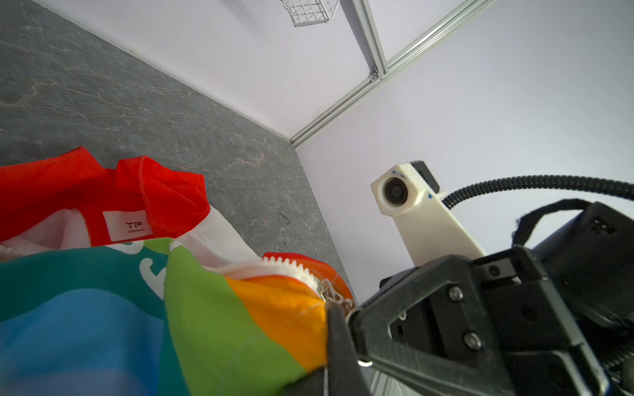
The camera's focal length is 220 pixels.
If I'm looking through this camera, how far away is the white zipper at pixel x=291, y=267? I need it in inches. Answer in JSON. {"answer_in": 3.9}
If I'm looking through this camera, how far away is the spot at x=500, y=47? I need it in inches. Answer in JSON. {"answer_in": 25.0}
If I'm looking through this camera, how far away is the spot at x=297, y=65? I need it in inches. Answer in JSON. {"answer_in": 23.6}
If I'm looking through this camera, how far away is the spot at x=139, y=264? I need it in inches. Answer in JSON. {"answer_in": 5.6}
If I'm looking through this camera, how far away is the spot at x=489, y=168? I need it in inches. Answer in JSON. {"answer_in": 24.7}
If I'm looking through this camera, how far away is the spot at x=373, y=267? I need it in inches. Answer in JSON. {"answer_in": 28.7}
